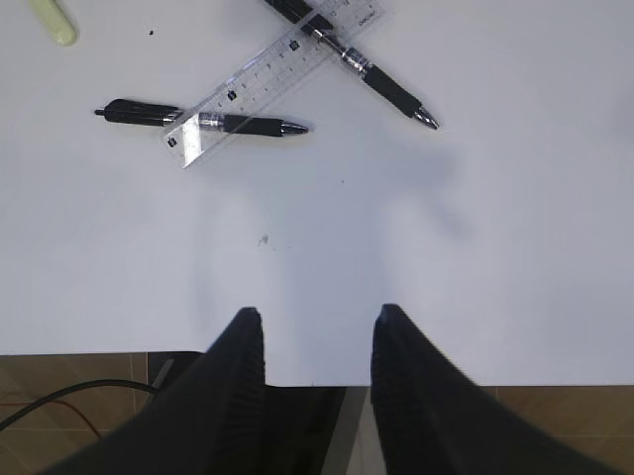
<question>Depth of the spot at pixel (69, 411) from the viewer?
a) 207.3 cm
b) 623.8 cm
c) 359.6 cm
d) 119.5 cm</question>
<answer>d</answer>
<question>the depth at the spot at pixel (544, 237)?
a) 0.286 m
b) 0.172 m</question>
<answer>a</answer>
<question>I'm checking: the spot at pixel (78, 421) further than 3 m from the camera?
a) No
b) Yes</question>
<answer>a</answer>
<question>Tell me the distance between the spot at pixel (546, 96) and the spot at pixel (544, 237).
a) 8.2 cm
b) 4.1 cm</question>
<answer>a</answer>
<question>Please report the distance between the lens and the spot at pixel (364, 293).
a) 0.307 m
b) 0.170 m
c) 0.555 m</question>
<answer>a</answer>
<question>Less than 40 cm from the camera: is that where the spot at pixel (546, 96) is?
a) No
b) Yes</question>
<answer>b</answer>
